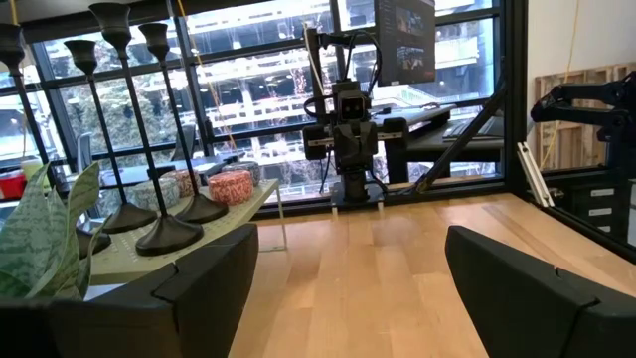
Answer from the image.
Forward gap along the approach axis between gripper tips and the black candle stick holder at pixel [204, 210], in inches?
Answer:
around 10.9 inches
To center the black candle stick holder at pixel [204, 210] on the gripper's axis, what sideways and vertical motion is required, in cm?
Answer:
left by 16.1 centimeters, down by 11.9 centimeters
